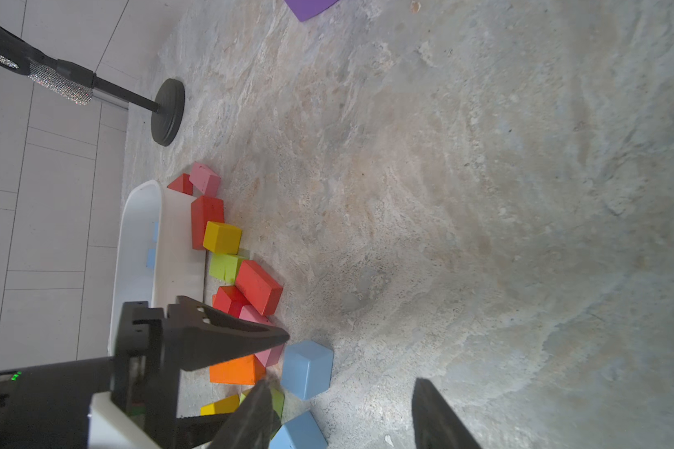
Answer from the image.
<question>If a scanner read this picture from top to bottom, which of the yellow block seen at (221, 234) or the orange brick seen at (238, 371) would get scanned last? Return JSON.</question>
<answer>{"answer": "the orange brick"}</answer>
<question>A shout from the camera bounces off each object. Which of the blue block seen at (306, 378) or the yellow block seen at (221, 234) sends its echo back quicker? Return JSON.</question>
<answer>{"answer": "the blue block"}</answer>
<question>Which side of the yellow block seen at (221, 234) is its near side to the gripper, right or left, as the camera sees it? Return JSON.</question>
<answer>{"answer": "right"}</answer>
